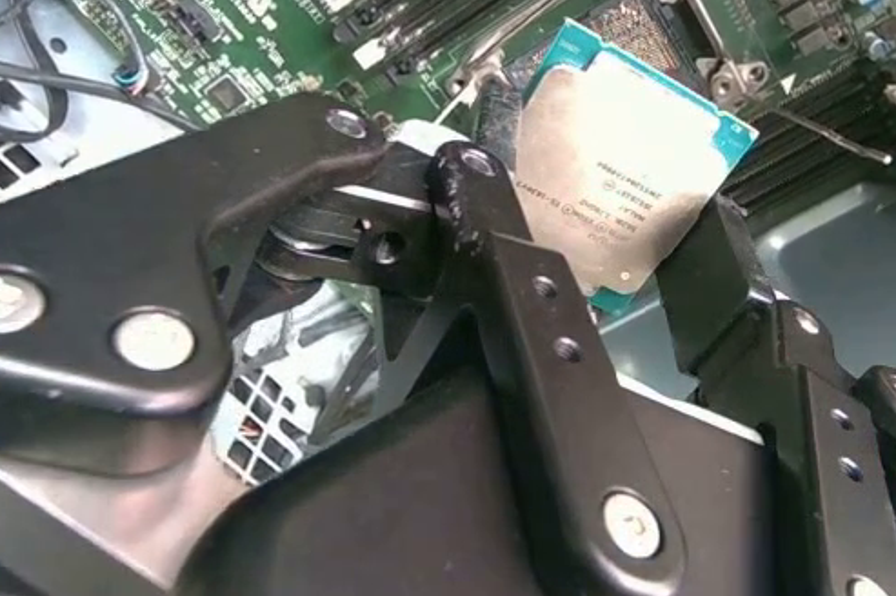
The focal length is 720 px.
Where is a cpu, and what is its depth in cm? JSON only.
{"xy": [622, 171], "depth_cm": 14.2}
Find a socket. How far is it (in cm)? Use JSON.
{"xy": [653, 0], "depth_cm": 25.1}
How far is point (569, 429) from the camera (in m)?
0.068
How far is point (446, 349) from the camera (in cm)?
9.2
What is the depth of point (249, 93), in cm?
26.7
